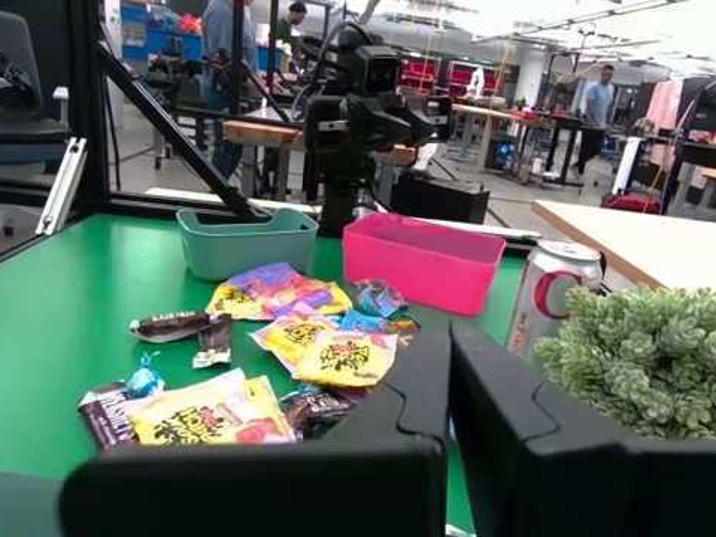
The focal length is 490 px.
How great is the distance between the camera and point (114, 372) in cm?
39.6

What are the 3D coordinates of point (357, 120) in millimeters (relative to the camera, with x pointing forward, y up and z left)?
(568, 173, 0)

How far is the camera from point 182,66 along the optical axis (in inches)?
108.31

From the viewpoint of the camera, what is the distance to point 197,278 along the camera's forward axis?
0.59 m

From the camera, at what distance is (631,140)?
7.967ft

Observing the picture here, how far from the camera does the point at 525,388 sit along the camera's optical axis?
2.80 inches

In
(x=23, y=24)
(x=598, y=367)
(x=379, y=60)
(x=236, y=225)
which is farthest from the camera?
(x=23, y=24)

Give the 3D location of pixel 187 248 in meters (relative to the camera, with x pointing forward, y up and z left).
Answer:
(0.584, 0.024, 0.197)

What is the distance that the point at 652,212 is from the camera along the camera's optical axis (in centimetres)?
225.8

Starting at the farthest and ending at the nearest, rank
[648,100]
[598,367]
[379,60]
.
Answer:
[648,100] > [379,60] > [598,367]

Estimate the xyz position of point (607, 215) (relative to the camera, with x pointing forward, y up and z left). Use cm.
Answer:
(108.1, 12.2, -57.7)

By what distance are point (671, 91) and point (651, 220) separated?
1.90 meters

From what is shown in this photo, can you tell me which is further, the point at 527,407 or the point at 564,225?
the point at 564,225

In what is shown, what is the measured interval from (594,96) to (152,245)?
3.47m

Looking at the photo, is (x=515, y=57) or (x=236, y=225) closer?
(x=236, y=225)

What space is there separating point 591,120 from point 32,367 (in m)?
3.62

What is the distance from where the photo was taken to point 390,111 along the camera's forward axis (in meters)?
0.56

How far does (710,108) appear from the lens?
2.05 meters

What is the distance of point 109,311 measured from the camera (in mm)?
487

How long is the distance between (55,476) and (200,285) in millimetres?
298

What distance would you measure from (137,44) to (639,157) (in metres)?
3.06

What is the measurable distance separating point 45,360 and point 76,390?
2.00 inches

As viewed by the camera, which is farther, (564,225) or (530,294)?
(564,225)
